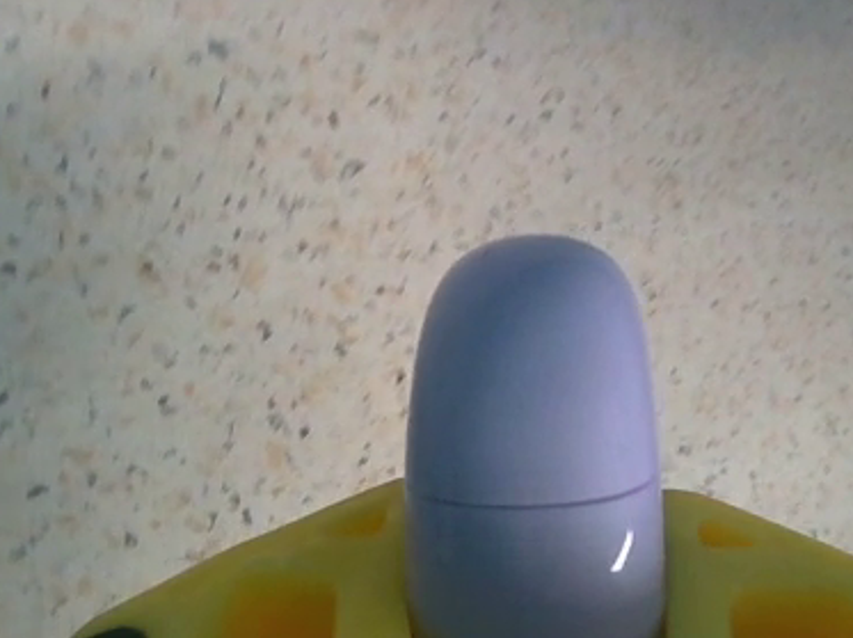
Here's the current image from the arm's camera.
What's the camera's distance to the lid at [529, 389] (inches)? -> 3 inches
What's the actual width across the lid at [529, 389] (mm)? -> 19 millimetres
